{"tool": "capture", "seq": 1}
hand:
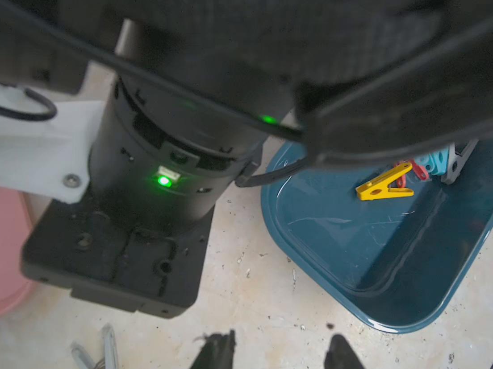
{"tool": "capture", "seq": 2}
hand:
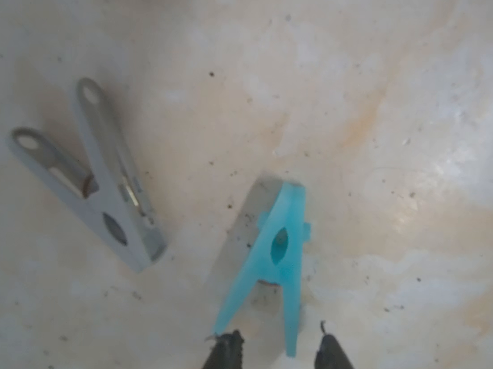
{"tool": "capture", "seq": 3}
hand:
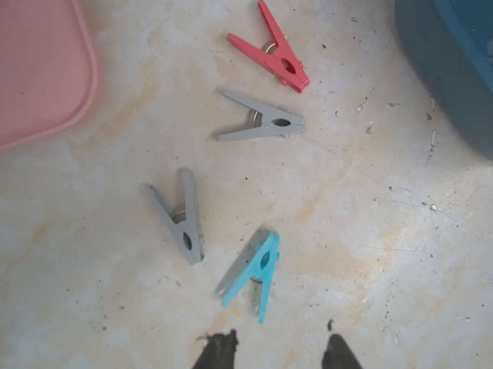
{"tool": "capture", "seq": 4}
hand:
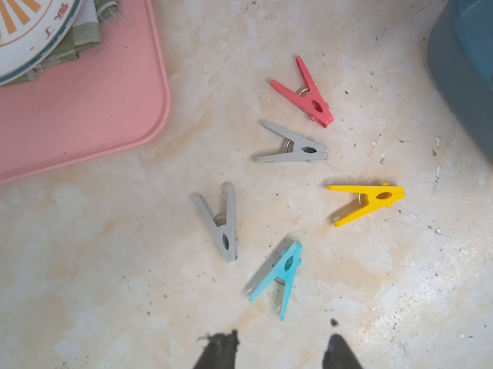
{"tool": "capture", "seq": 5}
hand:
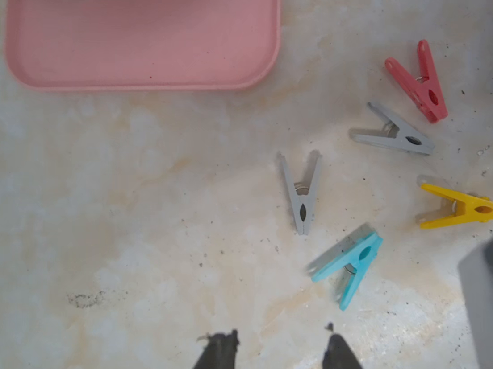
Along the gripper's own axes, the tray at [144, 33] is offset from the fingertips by 4 inches to the left, 3 inches up and 8 inches forward.
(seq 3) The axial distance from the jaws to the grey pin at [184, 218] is 4 inches.
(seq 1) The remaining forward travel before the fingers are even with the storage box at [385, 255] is 6 inches.
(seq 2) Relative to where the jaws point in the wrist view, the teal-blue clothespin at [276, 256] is 1 inch up.
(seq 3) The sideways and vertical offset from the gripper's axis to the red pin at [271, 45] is 0 inches to the right and 3 inches up.
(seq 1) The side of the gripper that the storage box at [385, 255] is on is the right.
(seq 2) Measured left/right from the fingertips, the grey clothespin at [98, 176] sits 2 inches to the left.
